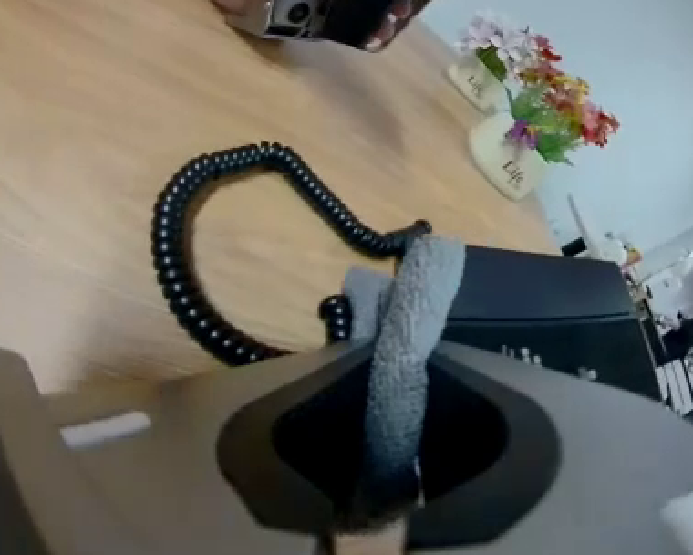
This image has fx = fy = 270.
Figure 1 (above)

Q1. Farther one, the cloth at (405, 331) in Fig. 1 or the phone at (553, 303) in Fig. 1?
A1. The phone

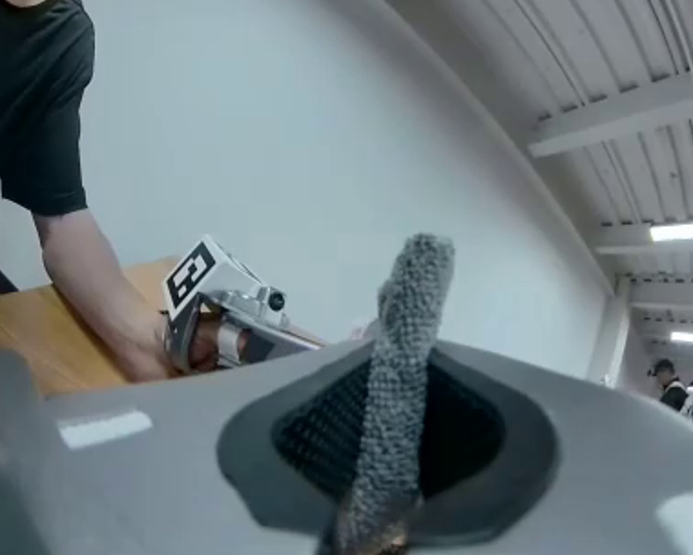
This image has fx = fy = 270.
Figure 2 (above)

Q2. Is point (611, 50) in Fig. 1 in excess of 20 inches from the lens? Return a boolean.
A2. True

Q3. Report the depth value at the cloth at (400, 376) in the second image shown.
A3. ~3.6 inches

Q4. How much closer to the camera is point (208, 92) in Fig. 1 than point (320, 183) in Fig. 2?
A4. 52.1 inches

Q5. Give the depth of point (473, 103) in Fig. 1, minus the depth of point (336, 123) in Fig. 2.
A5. -38.8 inches

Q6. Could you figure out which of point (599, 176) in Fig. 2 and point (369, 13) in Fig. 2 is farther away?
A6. Point (599, 176) in Fig. 2

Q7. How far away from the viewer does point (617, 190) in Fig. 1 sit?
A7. ~59.3 inches

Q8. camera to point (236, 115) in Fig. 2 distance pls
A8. ~50.1 inches

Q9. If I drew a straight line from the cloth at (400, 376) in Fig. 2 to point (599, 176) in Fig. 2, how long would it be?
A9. ~122.4 inches

